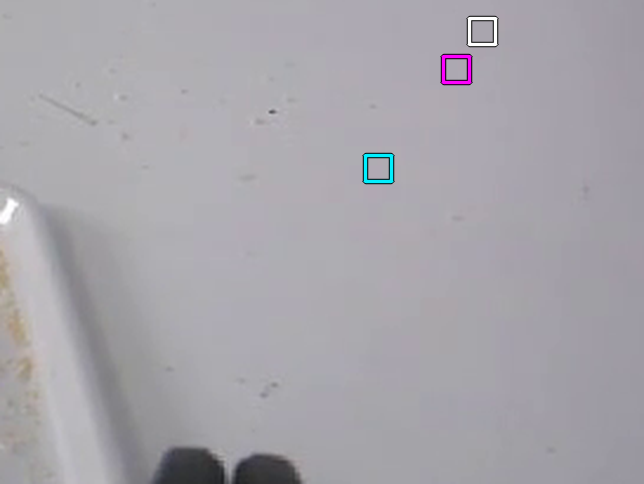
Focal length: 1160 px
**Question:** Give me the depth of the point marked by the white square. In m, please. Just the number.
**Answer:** 0.540

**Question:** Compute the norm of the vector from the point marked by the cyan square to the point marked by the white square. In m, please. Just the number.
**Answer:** 0.129

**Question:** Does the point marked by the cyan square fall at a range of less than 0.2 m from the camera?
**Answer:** no

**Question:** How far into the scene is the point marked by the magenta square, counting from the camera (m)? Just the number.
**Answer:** 0.510

